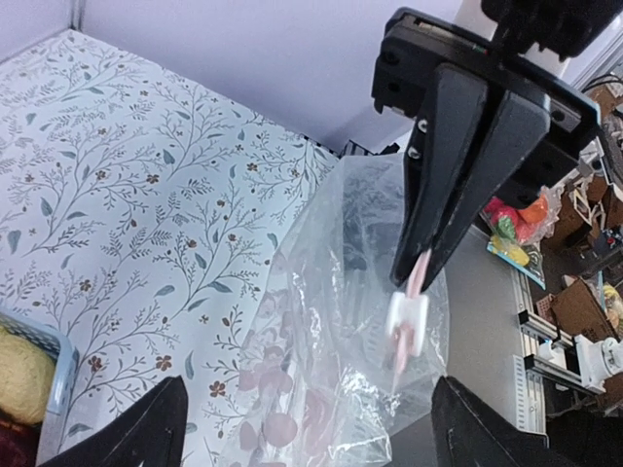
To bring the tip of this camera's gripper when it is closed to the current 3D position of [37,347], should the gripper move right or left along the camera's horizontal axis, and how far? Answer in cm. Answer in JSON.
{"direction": "left", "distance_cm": 23.9}

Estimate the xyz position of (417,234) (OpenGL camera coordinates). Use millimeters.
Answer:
(36, -2, -105)

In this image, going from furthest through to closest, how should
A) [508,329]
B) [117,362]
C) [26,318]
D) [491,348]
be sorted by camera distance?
[508,329] → [491,348] → [117,362] → [26,318]

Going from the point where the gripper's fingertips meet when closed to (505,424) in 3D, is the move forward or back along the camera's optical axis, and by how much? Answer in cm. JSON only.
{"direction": "back", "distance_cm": 3.2}

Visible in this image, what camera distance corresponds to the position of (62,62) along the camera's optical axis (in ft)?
1.530

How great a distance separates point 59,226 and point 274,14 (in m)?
0.493

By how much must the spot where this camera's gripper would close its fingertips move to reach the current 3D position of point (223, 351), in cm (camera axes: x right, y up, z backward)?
(-9.4, -8.4, -24.9)

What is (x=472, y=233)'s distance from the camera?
2.357 feet

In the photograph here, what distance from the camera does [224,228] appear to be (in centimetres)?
43.6

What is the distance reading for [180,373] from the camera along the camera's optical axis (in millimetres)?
308

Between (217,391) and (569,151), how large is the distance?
358 millimetres

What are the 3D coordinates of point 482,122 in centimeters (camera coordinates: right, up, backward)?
(6.7, 4.1, -11.1)

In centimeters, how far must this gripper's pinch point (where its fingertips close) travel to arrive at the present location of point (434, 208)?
7.2

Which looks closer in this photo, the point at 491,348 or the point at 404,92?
the point at 404,92

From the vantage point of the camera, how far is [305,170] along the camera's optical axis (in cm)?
57.5

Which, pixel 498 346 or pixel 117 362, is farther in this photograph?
pixel 498 346

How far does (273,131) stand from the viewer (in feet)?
1.977

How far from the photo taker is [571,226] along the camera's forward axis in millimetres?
2743

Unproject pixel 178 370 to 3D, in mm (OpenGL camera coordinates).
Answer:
(-136, -148, -309)

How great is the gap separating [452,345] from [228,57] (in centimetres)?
67.7

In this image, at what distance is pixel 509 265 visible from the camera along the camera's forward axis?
2.402 feet

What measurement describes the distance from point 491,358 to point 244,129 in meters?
0.618

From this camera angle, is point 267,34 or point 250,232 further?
point 267,34

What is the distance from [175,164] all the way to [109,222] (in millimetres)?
138

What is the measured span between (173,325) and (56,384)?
158mm

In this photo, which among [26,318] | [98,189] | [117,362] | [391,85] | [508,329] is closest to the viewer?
[391,85]

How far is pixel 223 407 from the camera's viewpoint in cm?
30.6
